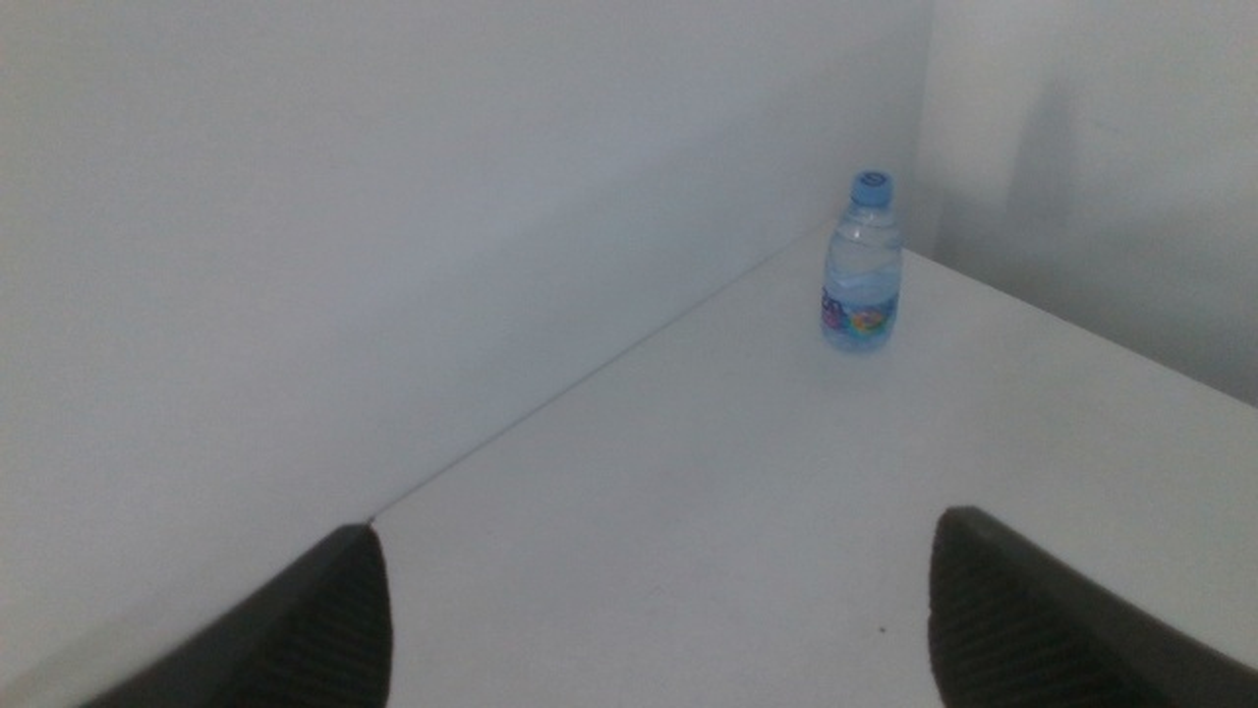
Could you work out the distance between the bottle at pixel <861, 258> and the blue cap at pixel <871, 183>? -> 6.4cm.
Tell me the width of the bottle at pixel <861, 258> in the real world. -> 6.0cm.
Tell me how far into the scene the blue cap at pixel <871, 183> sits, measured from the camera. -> 70.7cm.
